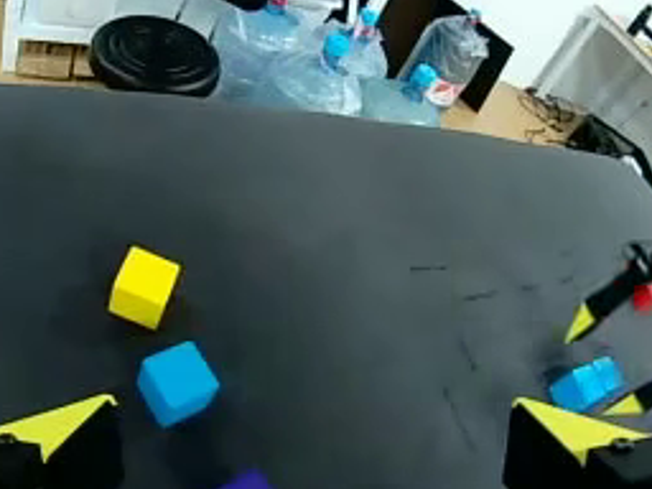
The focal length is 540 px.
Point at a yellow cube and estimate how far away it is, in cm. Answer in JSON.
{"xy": [143, 286], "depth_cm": 27.6}
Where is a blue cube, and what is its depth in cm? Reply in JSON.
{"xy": [177, 383], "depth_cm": 24.7}
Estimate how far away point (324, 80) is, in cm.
127.7
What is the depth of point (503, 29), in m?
2.441
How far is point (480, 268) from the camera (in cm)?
45.8
